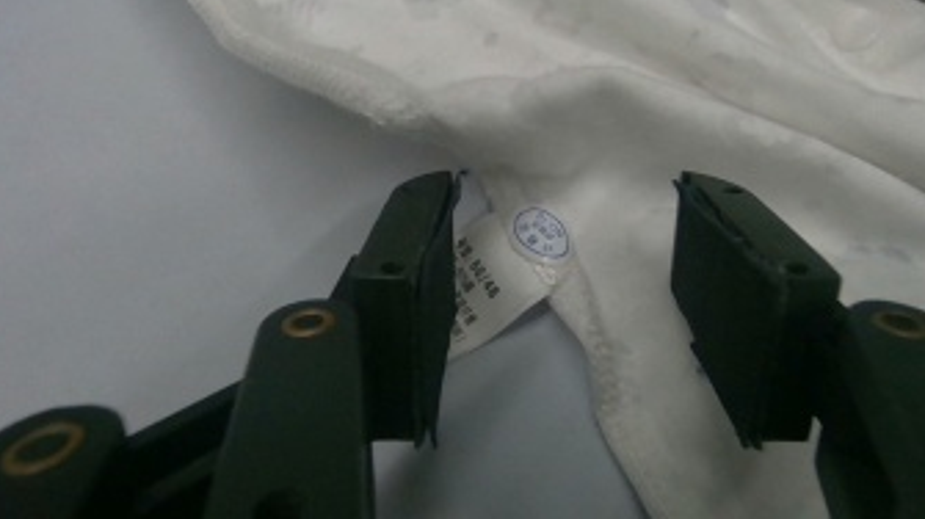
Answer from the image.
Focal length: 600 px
For this image, determine the depth of the small white care label at column 501, row 288.
A) 9.0 centimetres
B) 14.6 centimetres

A

Before I do anything, I need to know how wide the round printed stamp is.
A) 2.2 centimetres
B) 1.0 centimetres

B

Along the viewing direction, how far away is the round printed stamp?
A) 9.4 centimetres
B) 15.2 centimetres
C) 24.6 centimetres
D) 39.9 centimetres

A

